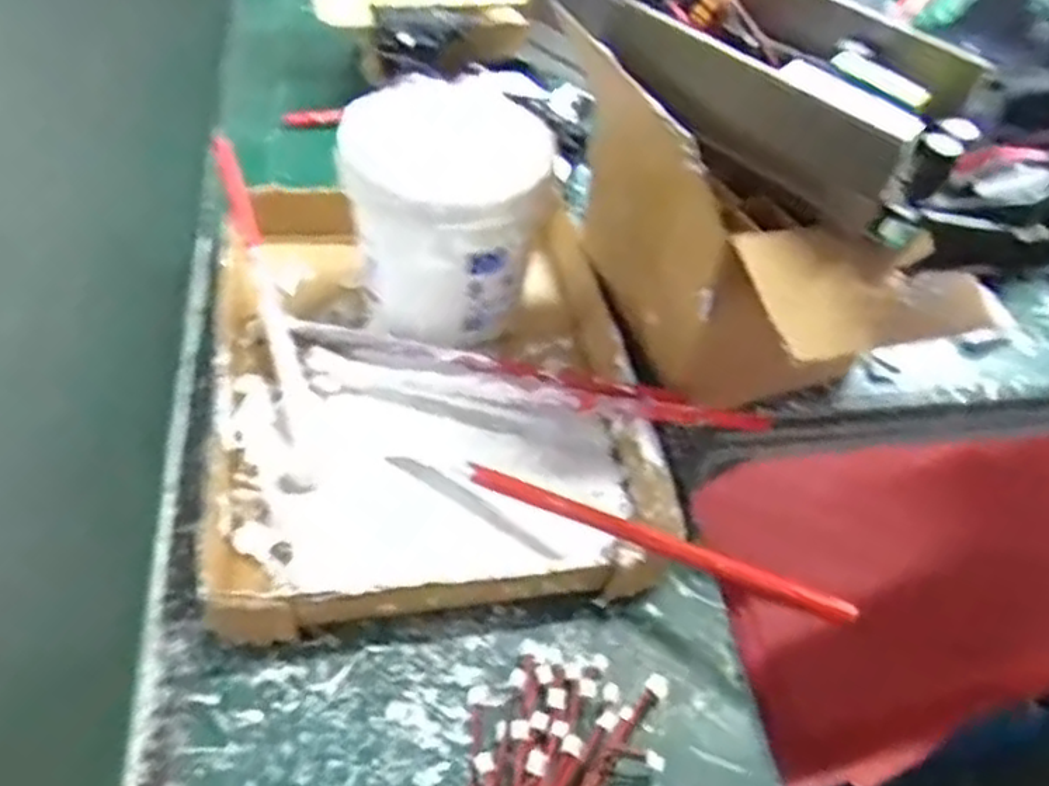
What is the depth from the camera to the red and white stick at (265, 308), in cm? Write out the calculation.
Opposite edges: (223, 136), (304, 438)
Real size parallel to the image plane ≈ 19.6 cm
Size in the image = √((304 − 223)² + (438 − 136)²) = 313 px
Focal length ≈ 880 px
Depth = focal length × real size / size in the image = 880 × 19.6 / 313 = 55.1 cm
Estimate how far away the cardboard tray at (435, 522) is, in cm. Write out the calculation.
Opposite edges: (198, 522), (684, 519)
Real size parallel to the image plane ≈ 29.6 cm
Size in the image = √((684 − 198)² + (522 − 519)²) = 486 px
Depth = focal length × real size / size in the image = 880 × 29.6 / 486 = 53.6 cm
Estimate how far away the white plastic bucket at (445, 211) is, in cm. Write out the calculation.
Opposite edges: (458, 76), (458, 348)
Real size parallel to the image plane ≈ 16.8 cm
Size in the image = 348 − 76 = 272 px
Depth = focal length × real size / size in the image = 880 × 16.8 / 272 = 54.4 cm
